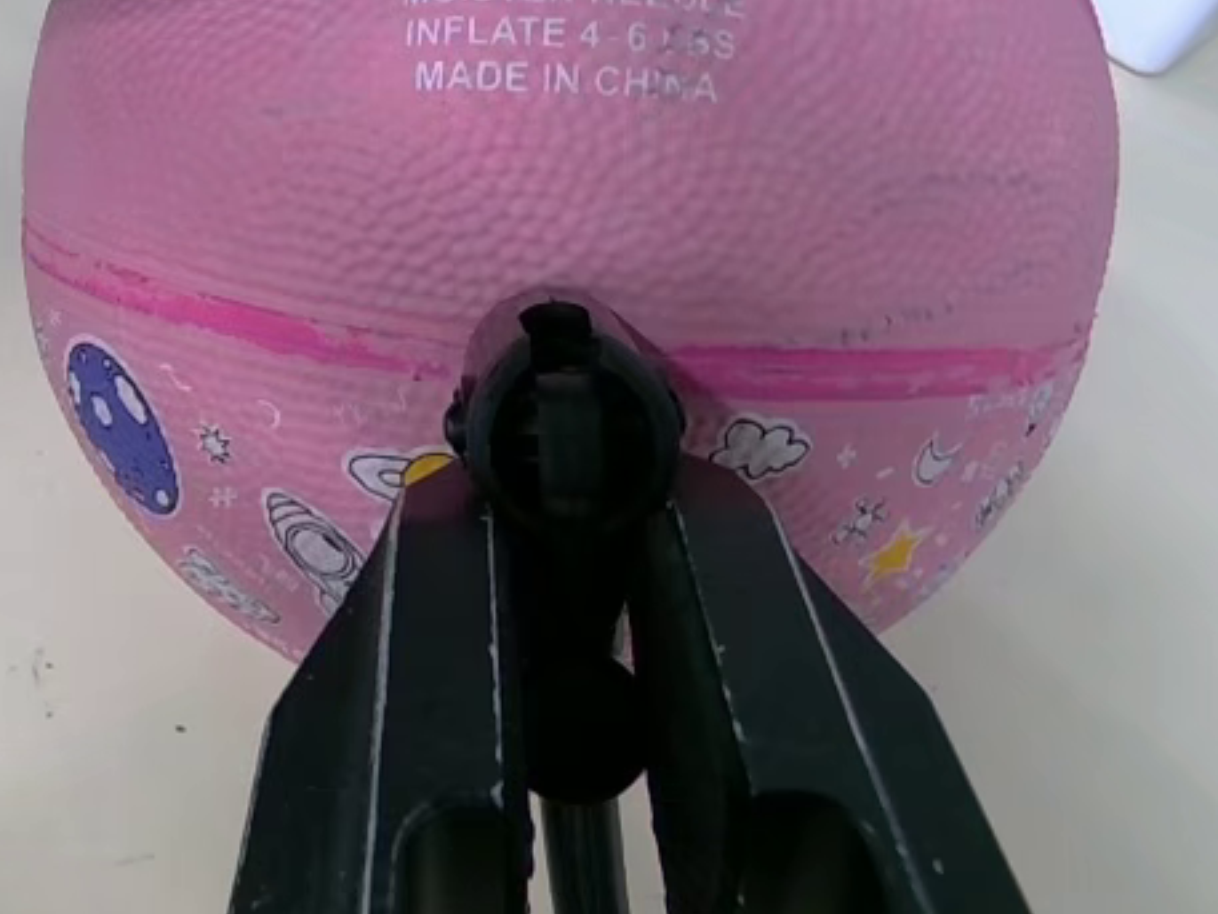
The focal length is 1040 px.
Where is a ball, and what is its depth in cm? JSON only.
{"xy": [728, 62], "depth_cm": 9.2}
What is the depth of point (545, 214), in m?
0.092
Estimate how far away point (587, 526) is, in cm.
7.9
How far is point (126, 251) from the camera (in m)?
0.113
